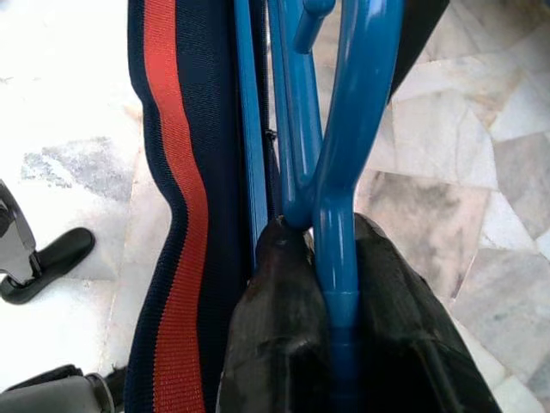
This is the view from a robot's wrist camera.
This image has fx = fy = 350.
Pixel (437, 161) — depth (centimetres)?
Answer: 100.1 cm
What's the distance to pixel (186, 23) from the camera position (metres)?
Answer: 0.136 m
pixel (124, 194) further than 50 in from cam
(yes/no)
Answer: no
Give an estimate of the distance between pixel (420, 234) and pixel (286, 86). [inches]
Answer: 35.9 in
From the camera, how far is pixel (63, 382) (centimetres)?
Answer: 38.1 cm
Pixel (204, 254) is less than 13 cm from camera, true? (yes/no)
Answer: yes
